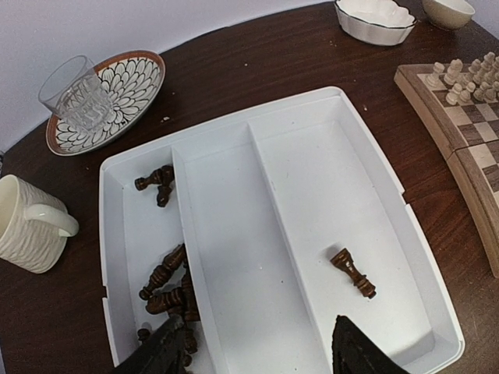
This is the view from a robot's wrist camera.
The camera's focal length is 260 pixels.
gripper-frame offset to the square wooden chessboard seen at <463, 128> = Right: 238 mm; up: 60 mm; forward: 184 mm.
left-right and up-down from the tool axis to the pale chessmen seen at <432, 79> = Right: 220 mm; up: 113 mm.
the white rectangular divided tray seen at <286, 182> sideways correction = Right: 26 mm.
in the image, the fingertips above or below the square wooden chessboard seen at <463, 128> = Below.
